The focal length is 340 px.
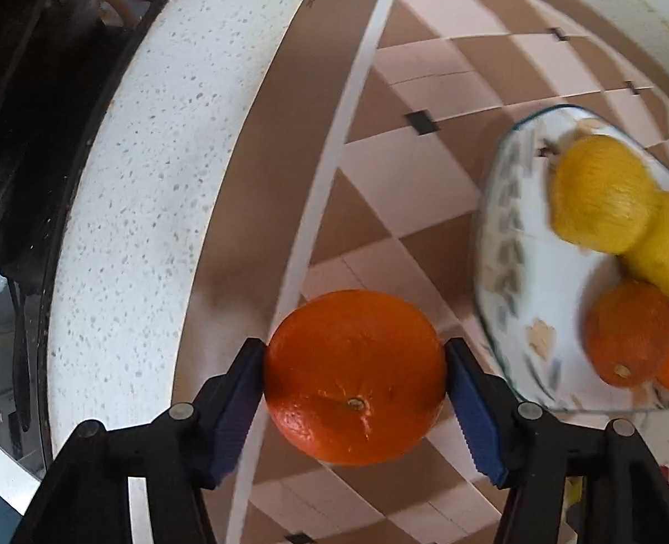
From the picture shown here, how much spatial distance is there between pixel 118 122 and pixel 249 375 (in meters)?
0.15

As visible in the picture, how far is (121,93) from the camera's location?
14.5cm

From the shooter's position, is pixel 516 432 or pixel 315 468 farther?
pixel 315 468

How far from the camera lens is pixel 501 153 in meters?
0.13

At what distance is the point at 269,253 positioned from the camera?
15.1 cm

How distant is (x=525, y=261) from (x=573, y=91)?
5.05 inches

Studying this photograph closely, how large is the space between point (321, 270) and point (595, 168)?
0.13 metres

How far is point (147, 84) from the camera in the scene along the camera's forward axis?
0.15 metres

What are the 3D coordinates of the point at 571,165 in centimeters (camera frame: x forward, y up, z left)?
(11.9, 4.6, -10.5)

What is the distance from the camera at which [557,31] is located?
0.16 m

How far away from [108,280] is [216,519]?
5.76 inches

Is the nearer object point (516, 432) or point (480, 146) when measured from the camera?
point (516, 432)

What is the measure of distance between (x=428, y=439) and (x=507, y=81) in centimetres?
20.3

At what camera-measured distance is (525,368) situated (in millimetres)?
139

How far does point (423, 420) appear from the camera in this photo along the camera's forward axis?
0.325 ft

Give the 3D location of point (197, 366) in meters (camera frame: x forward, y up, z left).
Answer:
(0.150, -0.046, 0.066)

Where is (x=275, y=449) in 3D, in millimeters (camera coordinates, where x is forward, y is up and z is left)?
(153, -89, 31)

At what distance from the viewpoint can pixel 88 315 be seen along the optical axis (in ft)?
0.48

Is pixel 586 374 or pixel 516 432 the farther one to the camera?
pixel 586 374

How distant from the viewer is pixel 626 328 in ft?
0.37

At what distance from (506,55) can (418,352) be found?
0.18 m
